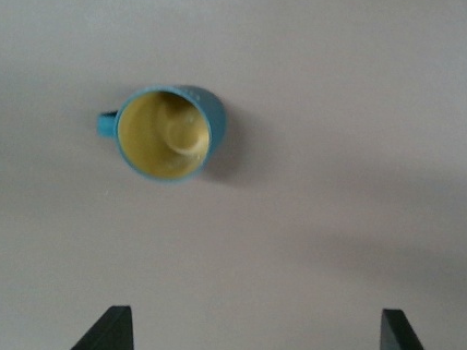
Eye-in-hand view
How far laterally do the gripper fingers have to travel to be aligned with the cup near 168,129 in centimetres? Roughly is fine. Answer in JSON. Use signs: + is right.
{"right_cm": -11}
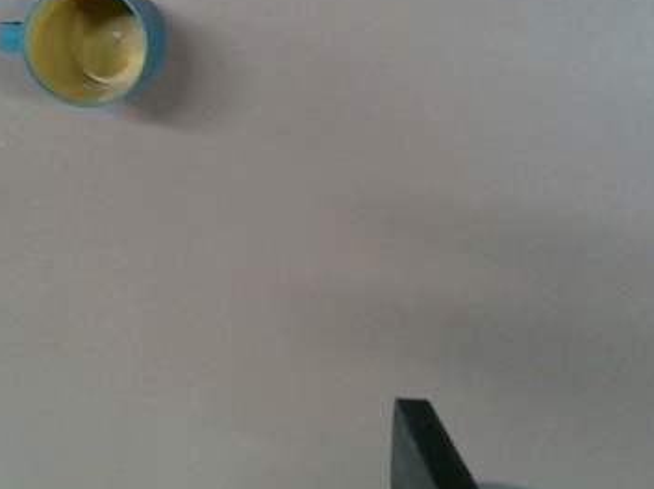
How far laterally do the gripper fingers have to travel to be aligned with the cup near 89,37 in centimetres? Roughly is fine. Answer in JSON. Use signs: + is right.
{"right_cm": -10}
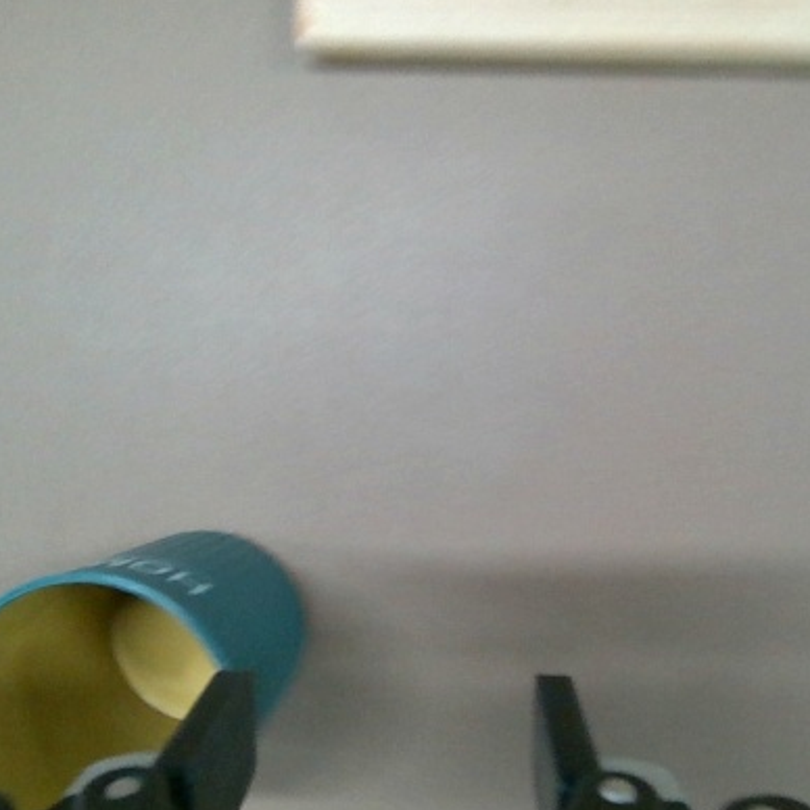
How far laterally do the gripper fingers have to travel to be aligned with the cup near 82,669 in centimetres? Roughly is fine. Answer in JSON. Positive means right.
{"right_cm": -12}
